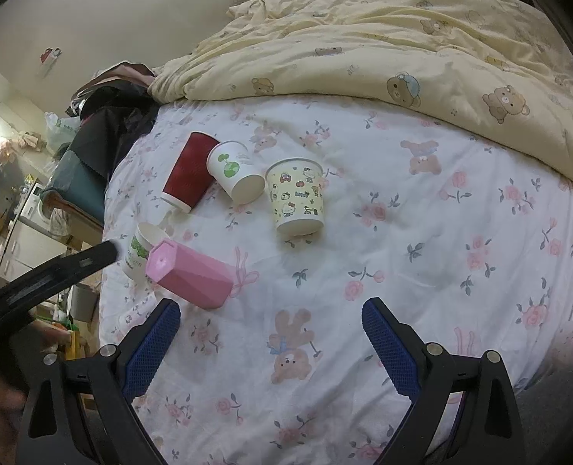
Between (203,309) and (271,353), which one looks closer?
(271,353)

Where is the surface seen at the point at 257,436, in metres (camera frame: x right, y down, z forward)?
(-0.024, 0.203, 0.170)

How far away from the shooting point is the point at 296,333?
0.228 m

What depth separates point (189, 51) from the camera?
41.76 inches

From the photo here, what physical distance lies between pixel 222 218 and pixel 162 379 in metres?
0.258

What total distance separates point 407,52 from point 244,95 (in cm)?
36.4

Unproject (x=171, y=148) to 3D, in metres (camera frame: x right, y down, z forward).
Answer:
(-0.290, -0.217, 0.529)

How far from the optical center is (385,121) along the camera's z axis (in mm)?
292

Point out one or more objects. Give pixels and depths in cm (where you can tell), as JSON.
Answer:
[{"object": "red cup", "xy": [189, 169], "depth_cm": 36.1}, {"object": "cream bear duvet", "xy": [395, 48]}, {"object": "green-leaf cup", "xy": [137, 250], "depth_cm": 31.0}, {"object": "floral bedsheet", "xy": [415, 225], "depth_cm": 22.3}, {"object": "yellow cartoon cup", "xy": [299, 198], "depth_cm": 24.4}, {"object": "pink hexagonal cup", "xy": [191, 273], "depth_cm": 23.3}]

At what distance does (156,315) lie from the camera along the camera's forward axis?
9.0 centimetres

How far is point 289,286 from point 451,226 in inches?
7.41

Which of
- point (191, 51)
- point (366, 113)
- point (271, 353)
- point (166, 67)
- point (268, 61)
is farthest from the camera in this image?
point (191, 51)

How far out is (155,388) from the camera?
0.245 metres

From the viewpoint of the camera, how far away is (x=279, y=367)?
214 mm

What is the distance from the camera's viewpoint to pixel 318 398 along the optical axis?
175 mm

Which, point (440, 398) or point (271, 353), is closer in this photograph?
point (440, 398)

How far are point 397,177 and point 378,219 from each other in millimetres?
59

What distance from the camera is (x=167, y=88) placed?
2.253ft
